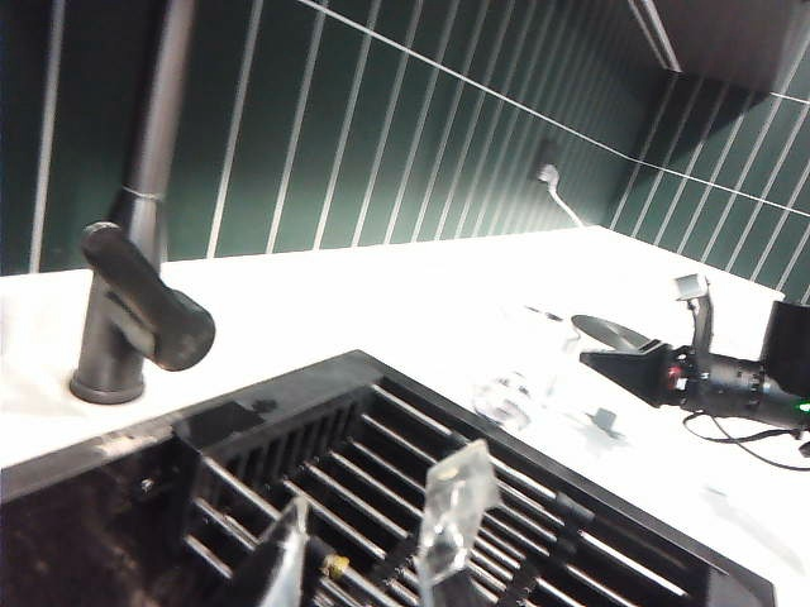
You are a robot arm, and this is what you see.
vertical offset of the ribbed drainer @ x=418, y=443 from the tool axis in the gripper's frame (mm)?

down 279 mm

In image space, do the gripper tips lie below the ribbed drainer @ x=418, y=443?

yes

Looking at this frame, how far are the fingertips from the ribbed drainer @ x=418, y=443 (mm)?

429 mm

